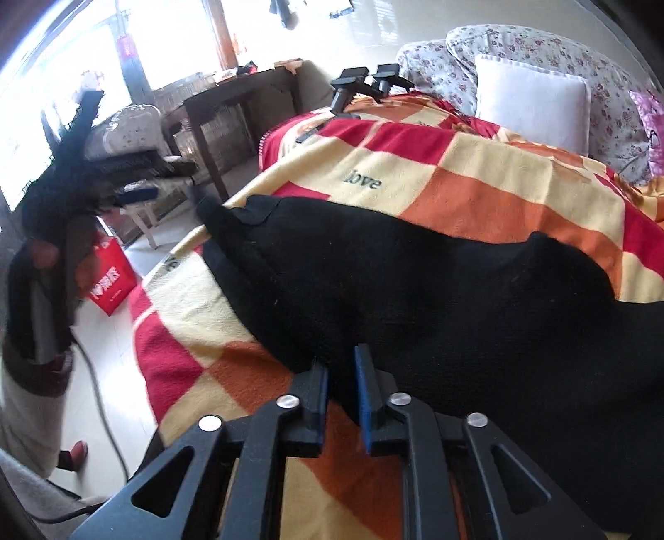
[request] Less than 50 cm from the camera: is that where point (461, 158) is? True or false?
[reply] true
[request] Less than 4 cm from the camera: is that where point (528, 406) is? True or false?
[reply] false
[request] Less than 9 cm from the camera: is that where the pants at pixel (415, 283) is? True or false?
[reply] false
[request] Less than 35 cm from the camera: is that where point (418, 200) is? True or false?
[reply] true
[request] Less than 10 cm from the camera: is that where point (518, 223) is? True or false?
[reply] false
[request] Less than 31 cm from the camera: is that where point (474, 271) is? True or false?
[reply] true
